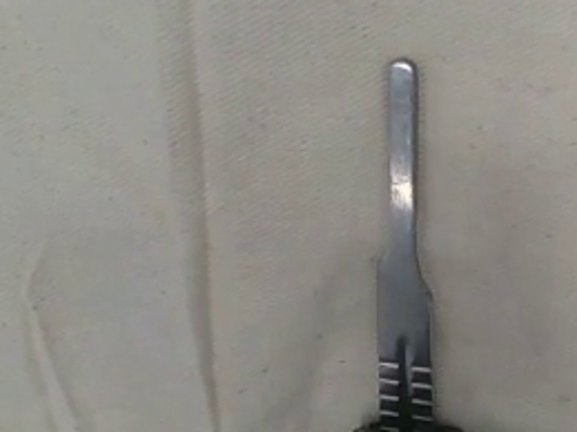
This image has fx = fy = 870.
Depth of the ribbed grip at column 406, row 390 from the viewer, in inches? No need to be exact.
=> Around 6 inches.
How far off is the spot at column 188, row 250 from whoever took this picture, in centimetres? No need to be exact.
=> Around 14 centimetres.
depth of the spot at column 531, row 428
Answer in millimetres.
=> Around 137 millimetres.
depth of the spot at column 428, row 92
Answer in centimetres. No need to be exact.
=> Around 13 centimetres.
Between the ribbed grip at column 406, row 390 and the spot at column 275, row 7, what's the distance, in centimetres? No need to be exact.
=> Around 6 centimetres.
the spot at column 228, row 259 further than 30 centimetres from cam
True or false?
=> False.
